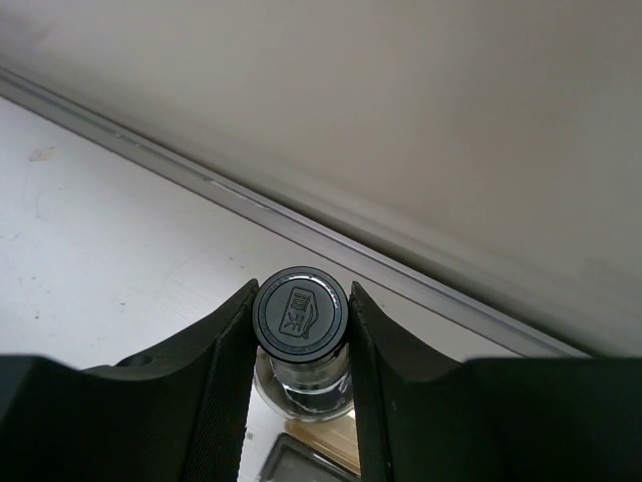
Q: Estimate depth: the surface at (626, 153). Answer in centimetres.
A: 28.7
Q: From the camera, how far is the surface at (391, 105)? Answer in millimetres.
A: 345
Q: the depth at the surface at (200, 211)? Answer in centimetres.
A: 51.8
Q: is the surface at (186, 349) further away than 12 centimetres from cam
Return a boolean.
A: false
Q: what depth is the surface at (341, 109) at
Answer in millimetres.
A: 373
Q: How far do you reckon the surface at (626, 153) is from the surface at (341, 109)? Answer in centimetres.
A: 23.2
